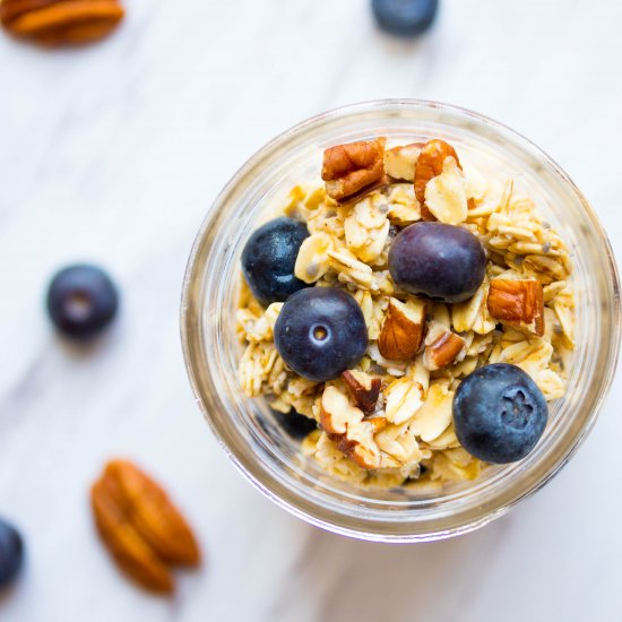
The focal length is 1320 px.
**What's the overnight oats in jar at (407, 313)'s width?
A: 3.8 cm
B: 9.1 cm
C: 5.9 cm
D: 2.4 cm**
C

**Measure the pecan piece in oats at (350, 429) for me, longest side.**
1.5 cm

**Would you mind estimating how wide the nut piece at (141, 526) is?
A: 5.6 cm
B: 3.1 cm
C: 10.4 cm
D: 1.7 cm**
D

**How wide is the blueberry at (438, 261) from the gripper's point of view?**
1.6 cm

